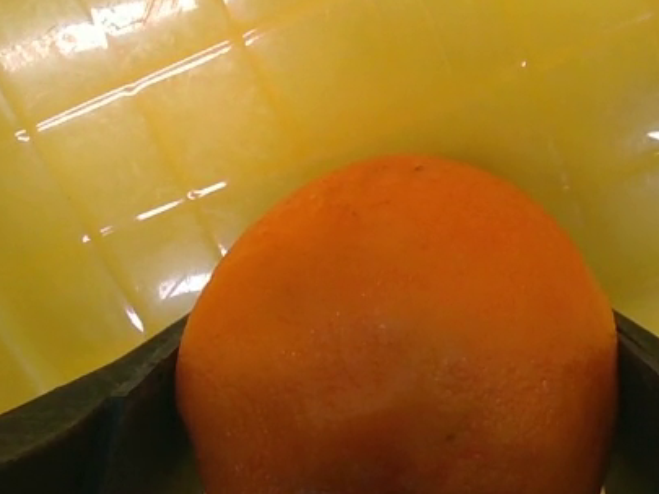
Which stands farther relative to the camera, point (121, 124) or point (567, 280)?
point (121, 124)

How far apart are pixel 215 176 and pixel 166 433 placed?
75mm

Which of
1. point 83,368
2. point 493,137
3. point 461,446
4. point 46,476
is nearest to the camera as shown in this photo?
point 46,476

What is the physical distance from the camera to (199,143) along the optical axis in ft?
0.492

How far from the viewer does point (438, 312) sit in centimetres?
9.4

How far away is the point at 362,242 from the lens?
10.2 cm

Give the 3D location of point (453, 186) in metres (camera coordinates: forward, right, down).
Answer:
(0.111, 0.020, -0.010)

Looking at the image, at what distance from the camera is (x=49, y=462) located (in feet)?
0.250

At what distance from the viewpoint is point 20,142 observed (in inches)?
6.09

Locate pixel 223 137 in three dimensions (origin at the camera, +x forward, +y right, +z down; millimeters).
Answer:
(149, -21, -23)

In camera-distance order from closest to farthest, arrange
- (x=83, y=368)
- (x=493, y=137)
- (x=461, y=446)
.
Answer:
(x=461, y=446)
(x=493, y=137)
(x=83, y=368)

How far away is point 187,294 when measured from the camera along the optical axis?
6.50 inches

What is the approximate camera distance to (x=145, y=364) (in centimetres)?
10.3

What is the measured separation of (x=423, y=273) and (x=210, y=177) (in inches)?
2.74

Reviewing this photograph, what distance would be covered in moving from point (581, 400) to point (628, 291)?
0.063 metres

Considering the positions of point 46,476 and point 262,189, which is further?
point 262,189

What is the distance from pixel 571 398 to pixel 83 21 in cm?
11.5

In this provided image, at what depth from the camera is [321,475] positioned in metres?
0.093

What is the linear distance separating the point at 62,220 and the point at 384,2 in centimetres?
8.4

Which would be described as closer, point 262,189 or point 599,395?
point 599,395

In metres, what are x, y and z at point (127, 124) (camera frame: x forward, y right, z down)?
(0.150, -0.041, -0.025)

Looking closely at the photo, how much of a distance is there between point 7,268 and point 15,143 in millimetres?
30

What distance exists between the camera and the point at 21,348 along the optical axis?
0.172 m
